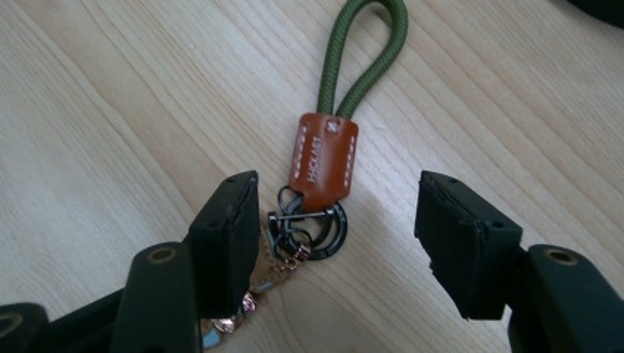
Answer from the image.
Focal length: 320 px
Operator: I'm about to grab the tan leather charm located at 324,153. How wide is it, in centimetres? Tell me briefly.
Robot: Around 2.4 cm across.
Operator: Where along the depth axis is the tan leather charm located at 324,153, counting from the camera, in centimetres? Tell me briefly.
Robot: 12.9 cm or so.
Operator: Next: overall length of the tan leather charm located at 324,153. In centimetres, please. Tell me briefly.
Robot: around 3.9 cm
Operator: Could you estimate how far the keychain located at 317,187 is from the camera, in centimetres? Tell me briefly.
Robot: 12.7 cm from the camera.
